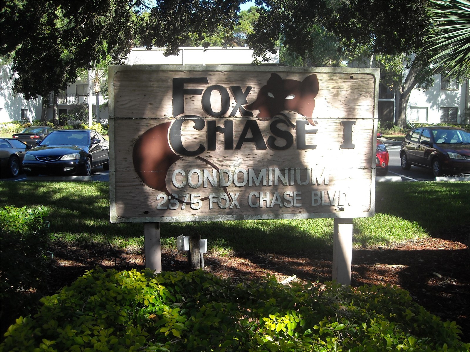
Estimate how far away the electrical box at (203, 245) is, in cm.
492.0
